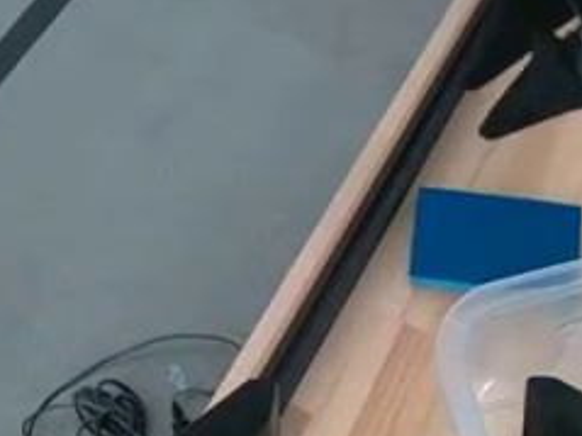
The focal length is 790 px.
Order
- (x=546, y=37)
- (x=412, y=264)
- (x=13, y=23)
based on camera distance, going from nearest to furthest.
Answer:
(x=546, y=37)
(x=412, y=264)
(x=13, y=23)

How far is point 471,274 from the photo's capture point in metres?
0.481

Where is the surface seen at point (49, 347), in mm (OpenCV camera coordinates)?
(-421, 229, 1394)

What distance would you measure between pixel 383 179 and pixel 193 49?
4.083 feet

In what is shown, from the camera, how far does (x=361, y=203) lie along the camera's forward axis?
0.507 metres

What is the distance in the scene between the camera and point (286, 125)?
158.4 centimetres

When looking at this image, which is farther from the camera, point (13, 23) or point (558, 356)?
point (13, 23)

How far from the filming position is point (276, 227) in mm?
1479

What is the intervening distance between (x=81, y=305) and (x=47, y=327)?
7.0cm

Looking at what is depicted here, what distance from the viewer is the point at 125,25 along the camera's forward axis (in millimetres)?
1731

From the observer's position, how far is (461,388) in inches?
12.17

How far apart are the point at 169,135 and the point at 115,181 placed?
141 millimetres

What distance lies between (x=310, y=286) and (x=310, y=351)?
0.041 metres

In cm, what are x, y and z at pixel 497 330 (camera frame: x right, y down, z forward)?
(8.9, 4.8, 33.1)

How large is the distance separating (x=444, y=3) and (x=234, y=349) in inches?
34.48

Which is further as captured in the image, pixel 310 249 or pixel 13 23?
pixel 13 23

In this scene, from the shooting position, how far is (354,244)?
49.5 centimetres

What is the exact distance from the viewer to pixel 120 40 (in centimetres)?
171.4

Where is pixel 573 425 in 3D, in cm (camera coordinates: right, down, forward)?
(3.1, 2.3, 8.4)

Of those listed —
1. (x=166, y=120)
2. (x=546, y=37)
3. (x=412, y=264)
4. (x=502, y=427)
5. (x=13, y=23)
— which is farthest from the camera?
(x=13, y=23)

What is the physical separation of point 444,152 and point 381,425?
0.629ft

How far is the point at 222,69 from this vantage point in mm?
1659

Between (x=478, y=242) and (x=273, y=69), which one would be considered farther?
(x=273, y=69)
